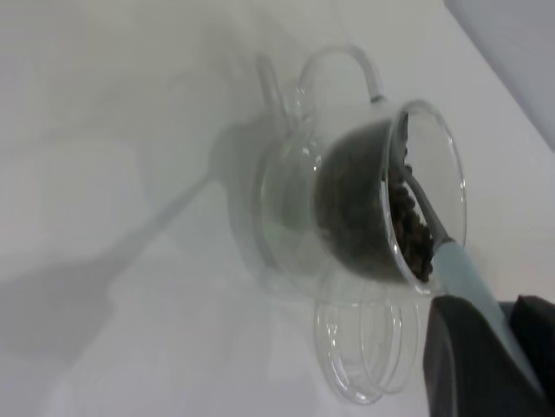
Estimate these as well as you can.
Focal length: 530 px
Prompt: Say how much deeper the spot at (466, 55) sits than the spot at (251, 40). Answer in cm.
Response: 25.1 cm

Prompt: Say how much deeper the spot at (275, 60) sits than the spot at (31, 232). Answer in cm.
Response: 11.2 cm

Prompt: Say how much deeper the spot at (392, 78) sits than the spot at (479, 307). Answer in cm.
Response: 28.3 cm

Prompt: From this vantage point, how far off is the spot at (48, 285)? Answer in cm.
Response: 19.1 cm

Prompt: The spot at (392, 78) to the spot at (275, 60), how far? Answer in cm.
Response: 14.1 cm

